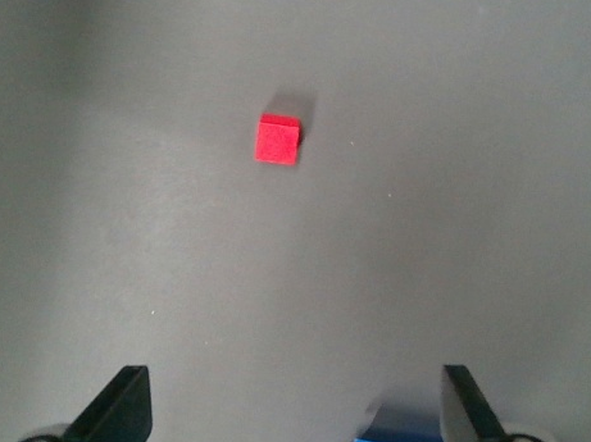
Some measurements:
Query: How far is the spot at <548, 115> from where the picture was taken? Round it.
Result: around 18 in
Query: Depth order question: does the spot at <419, 433> come after the spot at <5, 273> going away from the camera? True or false?
Result: true
Query: Find which of the spot at <369, 300> and the spot at <513, 127> lies farther from the camera.
Result: the spot at <369, 300>
Query: Tell me how far it is between the spot at <548, 115> and the spot at <274, 178>. Round it.
Result: around 11 in
Query: Please tell me the depth of the spot at <274, 178> as seen from the camera. Round it.
Result: around 19 in
Query: Along the viewing direction, how far away is the spot at <308, 145>? Round it.
Result: around 19 in
